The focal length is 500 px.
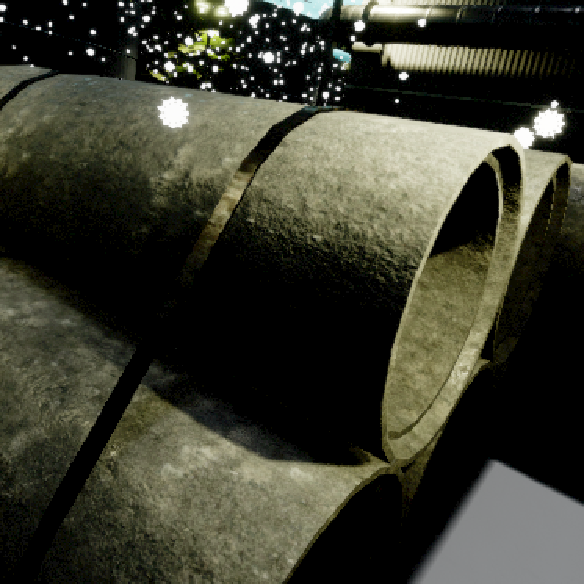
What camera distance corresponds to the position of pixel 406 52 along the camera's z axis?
14.3 meters

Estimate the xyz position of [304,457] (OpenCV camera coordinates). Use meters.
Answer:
(0.06, 0.84, 2.64)

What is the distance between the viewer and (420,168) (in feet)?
8.09

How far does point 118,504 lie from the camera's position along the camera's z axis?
2493mm

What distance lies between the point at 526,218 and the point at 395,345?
89.8 inches

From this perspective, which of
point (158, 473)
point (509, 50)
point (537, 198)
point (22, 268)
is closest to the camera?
point (158, 473)

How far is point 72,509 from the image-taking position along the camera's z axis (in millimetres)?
2550

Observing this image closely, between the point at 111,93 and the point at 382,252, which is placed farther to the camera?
the point at 111,93

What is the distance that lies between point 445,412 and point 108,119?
3.32m

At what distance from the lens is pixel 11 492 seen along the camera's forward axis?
2749 mm

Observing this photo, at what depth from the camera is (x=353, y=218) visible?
2.47 m

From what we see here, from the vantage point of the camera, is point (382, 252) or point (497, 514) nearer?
point (382, 252)

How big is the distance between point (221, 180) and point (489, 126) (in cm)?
1252

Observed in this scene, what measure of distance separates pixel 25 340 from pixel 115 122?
169 cm

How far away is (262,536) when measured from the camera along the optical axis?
7.45ft

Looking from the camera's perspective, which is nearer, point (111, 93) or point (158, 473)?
point (158, 473)

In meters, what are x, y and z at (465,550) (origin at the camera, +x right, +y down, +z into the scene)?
(1.65, 2.43, 5.01)

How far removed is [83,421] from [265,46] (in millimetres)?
39842

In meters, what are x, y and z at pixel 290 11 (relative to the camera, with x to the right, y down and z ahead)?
(-0.12, -21.87, 37.48)

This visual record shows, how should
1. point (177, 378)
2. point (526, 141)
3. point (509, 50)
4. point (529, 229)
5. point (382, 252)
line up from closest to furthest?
point (382, 252)
point (177, 378)
point (526, 141)
point (529, 229)
point (509, 50)

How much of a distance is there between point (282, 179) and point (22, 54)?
26.9m

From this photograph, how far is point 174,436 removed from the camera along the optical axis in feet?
8.90

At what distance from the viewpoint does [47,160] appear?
385cm
